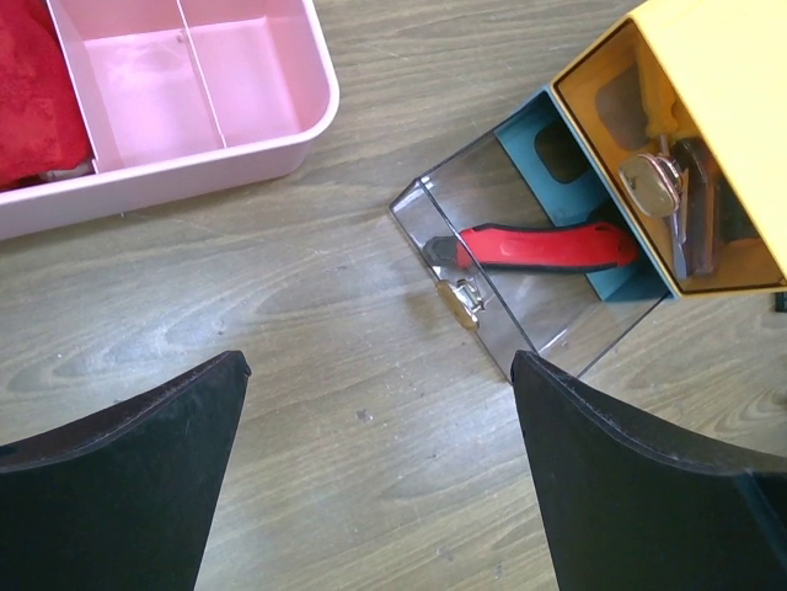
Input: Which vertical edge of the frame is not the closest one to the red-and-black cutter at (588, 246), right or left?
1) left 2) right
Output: 1
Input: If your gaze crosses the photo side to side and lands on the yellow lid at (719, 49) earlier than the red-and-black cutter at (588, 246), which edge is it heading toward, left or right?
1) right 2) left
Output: 2
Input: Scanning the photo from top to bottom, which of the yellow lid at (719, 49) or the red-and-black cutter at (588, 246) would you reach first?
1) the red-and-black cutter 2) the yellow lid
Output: 2
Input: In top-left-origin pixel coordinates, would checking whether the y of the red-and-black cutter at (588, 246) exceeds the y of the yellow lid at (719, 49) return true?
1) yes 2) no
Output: 1
